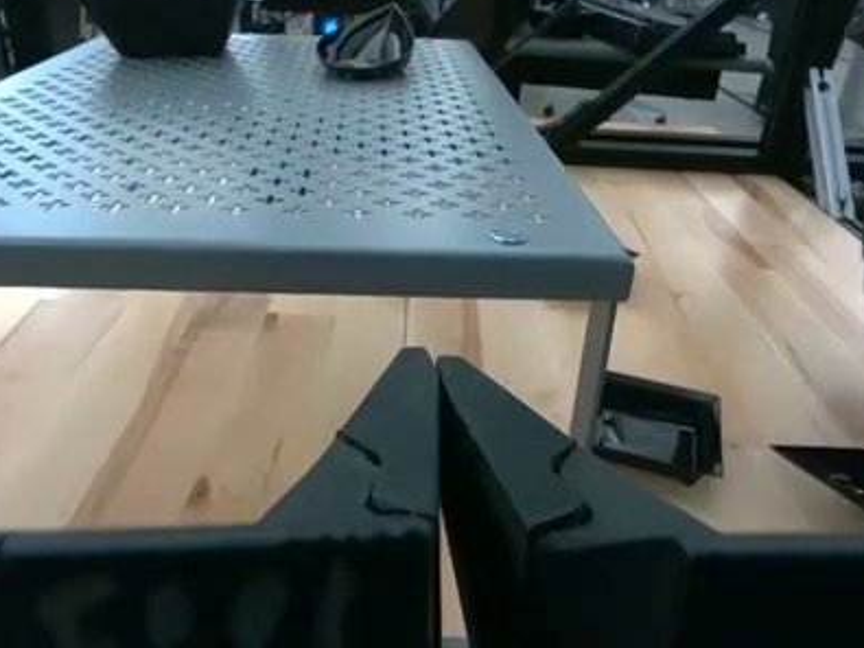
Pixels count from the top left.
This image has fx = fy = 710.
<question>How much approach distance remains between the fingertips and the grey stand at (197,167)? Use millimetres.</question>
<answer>111</answer>
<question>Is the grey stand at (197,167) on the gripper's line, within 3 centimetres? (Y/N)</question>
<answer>N</answer>
